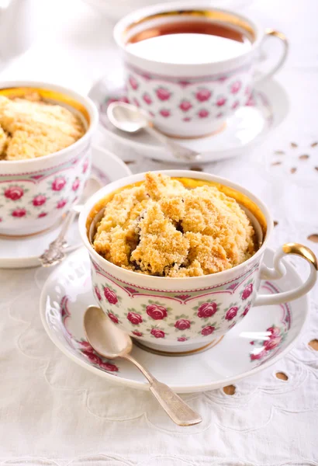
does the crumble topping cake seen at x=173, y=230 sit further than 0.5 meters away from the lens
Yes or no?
No
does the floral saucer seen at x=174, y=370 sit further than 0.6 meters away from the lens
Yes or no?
No
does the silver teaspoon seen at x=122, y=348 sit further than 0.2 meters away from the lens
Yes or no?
Yes
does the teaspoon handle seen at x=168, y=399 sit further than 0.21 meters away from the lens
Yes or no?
Yes
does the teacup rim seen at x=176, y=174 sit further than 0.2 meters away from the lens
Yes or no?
Yes
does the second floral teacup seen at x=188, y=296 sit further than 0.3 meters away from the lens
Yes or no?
Yes
